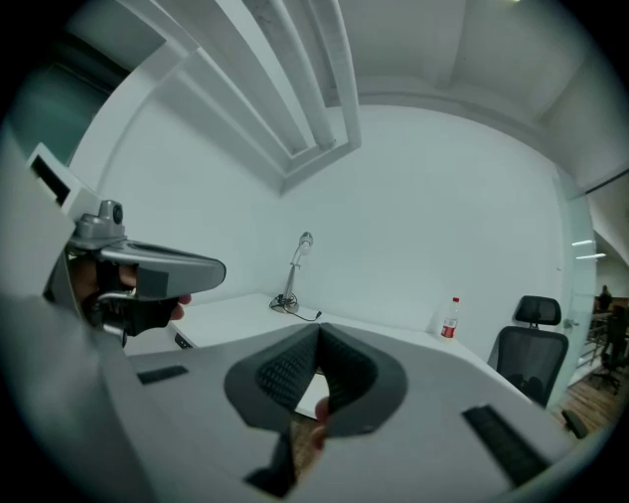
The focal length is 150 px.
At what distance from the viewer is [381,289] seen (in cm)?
75.5

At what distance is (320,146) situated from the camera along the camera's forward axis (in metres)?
0.968

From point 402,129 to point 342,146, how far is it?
1.551ft

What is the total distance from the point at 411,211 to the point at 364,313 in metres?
0.633

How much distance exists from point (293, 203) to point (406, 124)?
1.038 metres

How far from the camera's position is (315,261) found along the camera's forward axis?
35.14 inches

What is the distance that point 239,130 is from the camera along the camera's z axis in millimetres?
619

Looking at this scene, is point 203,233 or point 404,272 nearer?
point 203,233

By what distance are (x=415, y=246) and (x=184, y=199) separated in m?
1.109

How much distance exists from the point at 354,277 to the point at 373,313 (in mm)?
222

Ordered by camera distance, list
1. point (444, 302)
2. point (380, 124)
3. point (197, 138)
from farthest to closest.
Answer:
1. point (380, 124)
2. point (444, 302)
3. point (197, 138)

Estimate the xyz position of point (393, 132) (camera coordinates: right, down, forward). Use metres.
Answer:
(0.558, -0.846, 0.825)

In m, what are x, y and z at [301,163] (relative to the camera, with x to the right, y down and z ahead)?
(-0.098, -0.657, 1.022)

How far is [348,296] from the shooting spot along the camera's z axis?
80.5cm

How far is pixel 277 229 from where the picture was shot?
1010 millimetres

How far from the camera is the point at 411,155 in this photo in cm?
77.0

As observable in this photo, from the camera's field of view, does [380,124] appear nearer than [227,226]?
No

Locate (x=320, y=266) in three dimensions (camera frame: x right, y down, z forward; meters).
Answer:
(0.035, 0.091, 0.880)

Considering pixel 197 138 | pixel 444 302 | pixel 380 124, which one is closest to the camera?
pixel 197 138

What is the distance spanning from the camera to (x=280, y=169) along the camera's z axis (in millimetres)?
991

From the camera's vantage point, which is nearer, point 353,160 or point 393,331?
point 393,331

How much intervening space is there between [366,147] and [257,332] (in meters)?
1.213

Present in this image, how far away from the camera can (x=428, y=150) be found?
73.3 centimetres
